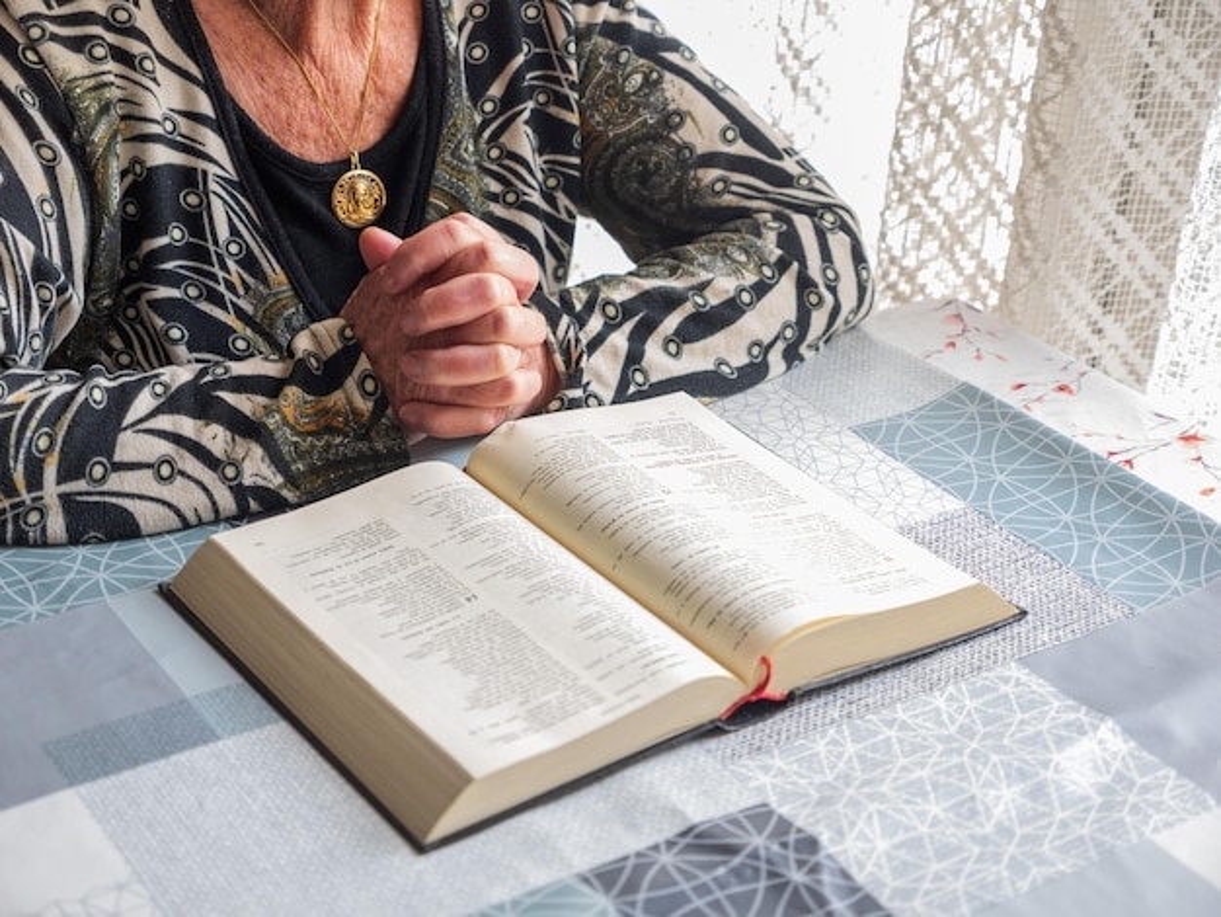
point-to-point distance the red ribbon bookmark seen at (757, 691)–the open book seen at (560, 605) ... 94 mm.
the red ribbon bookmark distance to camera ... 985 mm.
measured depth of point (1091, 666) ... 1033 mm.
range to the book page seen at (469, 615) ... 1002 mm.
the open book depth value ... 1004 mm.
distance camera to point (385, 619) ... 1000 mm.
